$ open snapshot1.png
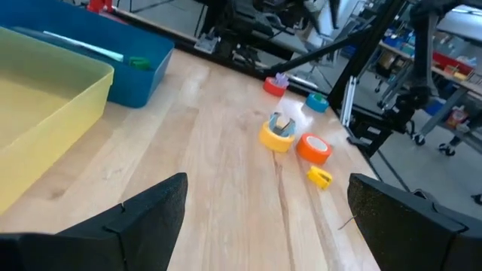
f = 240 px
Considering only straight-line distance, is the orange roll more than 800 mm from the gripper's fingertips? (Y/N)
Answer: N.
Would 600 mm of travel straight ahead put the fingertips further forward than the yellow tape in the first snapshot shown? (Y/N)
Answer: Y.
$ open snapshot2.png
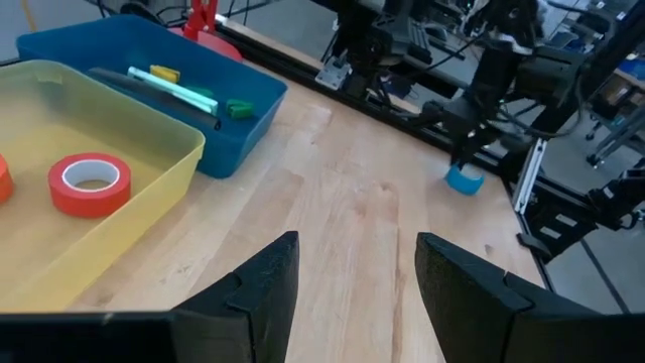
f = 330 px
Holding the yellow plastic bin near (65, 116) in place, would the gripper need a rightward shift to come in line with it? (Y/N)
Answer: N.
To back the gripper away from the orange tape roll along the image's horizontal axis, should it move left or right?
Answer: right
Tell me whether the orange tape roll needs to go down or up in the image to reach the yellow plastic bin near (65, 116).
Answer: up
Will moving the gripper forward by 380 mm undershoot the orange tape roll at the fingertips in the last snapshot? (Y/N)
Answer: N.
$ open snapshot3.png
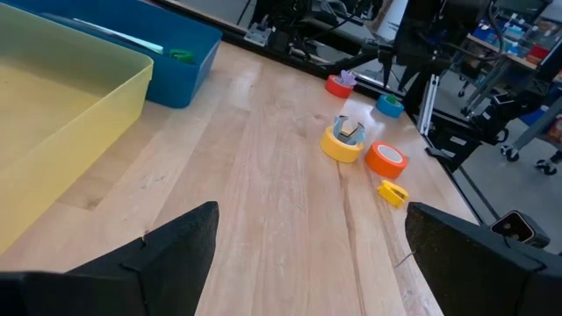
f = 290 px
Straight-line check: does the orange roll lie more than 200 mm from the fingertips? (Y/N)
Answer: Y.
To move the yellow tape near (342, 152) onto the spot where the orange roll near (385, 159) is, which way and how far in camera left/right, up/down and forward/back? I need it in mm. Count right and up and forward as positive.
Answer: [+66, -10, +12]
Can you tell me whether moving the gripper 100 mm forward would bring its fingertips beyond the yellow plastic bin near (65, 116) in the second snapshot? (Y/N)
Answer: N.
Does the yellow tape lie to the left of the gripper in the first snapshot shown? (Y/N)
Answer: N.
